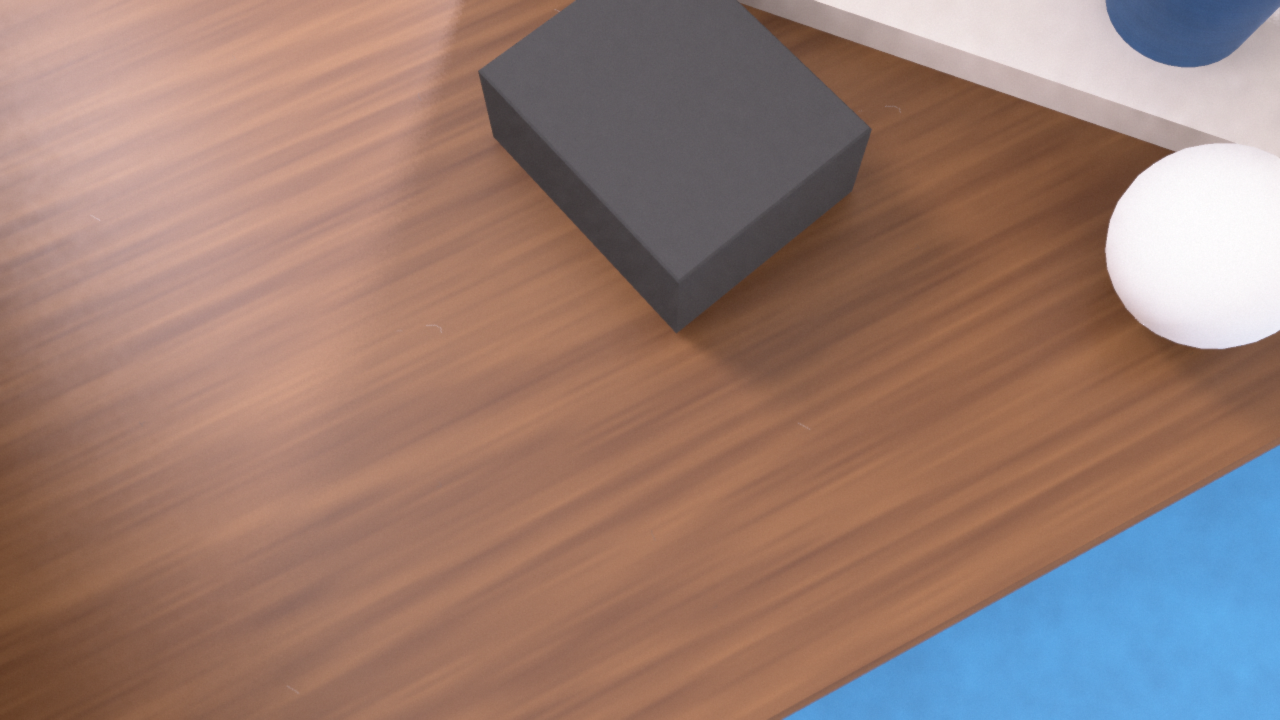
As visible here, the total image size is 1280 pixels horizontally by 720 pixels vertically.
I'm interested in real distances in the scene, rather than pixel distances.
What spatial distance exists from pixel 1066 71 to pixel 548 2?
194 millimetres

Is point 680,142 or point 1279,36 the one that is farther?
point 1279,36

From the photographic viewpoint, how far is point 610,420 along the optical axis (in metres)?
0.44

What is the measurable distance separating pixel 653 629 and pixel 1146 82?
0.857 ft

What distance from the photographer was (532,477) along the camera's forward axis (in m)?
0.43

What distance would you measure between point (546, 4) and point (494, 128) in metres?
0.06

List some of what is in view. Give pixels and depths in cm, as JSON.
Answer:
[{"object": "ball", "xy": [1201, 246], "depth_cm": 39.0}]

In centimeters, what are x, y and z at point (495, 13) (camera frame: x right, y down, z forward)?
(-5.5, -13.3, 49.1)

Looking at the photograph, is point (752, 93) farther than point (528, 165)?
No

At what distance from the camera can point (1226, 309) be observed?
395mm

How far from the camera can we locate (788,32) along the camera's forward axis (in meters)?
0.49

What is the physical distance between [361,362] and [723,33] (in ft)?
0.55

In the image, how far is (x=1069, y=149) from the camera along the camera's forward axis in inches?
18.46

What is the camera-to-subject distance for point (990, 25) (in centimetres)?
46.8

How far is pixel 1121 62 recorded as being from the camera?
0.46 meters

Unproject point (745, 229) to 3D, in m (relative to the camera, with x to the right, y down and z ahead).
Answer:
(0.034, -0.042, 0.409)

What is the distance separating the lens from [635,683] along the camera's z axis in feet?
1.33

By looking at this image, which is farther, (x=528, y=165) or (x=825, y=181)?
(x=528, y=165)
